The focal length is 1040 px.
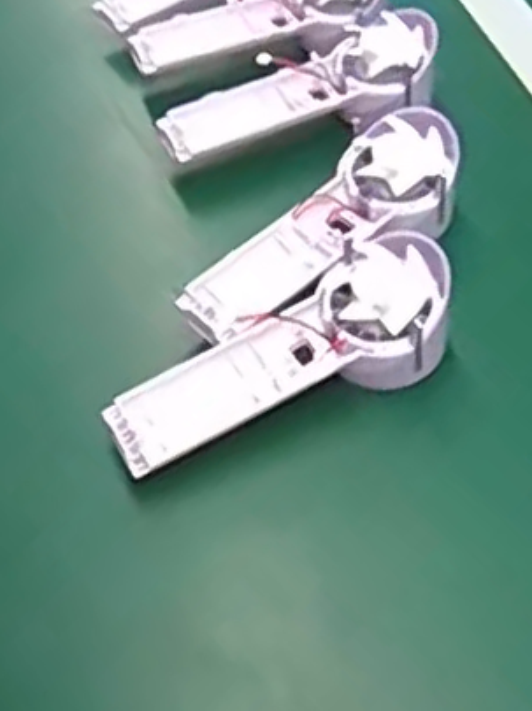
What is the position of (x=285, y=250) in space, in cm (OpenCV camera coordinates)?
(1.0, -5.7, 55.5)

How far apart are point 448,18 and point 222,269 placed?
1.025 ft

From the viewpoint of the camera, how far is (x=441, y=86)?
70.5 cm

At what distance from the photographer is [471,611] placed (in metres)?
0.702

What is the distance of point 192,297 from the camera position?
0.528 metres

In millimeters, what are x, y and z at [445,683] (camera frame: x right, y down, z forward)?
(116, 211, 708)

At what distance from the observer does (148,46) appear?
661 millimetres

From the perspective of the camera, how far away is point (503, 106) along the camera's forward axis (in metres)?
0.638

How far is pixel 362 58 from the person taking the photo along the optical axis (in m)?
0.617

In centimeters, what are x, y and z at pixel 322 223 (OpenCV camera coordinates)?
(3.0, -7.1, 55.5)

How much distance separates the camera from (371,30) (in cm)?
62.5

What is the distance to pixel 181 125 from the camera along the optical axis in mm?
615

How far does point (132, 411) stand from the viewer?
19.48 inches
